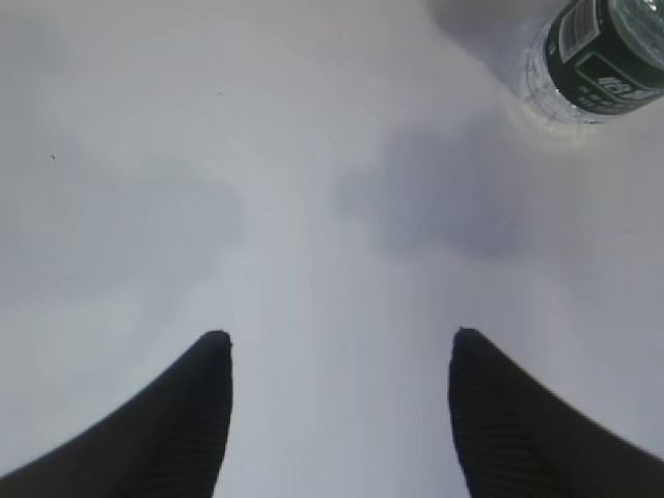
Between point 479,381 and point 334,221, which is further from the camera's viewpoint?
point 334,221

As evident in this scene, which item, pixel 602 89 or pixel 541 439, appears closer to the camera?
pixel 541 439

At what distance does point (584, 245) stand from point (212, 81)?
21.2cm

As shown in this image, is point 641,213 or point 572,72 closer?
point 572,72

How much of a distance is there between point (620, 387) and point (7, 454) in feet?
1.019

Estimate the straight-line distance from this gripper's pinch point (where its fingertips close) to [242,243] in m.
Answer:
0.152

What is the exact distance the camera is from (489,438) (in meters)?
0.095

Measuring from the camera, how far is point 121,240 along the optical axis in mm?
260

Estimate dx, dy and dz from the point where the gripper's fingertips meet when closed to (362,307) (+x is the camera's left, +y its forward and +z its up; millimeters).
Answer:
(-13, 142, -7)

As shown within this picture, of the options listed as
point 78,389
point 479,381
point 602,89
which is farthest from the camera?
point 78,389

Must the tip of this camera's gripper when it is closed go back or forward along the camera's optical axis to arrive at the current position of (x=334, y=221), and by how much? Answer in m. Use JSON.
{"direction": "forward", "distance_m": 0.144}

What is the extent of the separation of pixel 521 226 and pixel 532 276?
2.6 centimetres

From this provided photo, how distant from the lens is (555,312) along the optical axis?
10.47 inches

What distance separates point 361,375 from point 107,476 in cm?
20.5

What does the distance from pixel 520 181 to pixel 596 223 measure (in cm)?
4.5

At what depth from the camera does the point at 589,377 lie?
0.869 ft

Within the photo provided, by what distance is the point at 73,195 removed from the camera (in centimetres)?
26.1

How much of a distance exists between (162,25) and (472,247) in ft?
0.649

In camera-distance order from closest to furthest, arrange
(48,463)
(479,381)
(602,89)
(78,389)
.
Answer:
1. (48,463)
2. (479,381)
3. (602,89)
4. (78,389)

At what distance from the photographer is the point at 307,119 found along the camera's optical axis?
0.266m

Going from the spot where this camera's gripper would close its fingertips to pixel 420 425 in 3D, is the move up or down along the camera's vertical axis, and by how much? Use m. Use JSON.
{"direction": "down", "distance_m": 0.067}

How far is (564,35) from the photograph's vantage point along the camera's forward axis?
0.735 feet

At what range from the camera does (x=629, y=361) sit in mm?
266

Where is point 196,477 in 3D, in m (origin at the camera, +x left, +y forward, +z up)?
(0.025, 0.094, -0.045)

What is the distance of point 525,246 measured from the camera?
0.267 m

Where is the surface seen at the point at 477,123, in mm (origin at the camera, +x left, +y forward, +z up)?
(-76, 269, 57)

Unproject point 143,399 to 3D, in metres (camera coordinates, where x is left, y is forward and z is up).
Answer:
(0.032, 0.087, -0.028)
